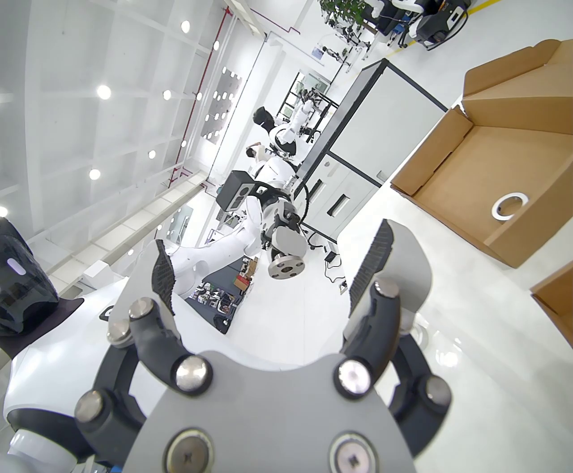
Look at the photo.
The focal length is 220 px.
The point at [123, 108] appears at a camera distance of 400 cm.
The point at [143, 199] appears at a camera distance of 586 cm.
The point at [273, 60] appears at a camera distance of 531 cm.
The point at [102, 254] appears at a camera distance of 472 cm.
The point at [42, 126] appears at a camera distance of 285 cm.
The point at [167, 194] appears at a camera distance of 617 cm.
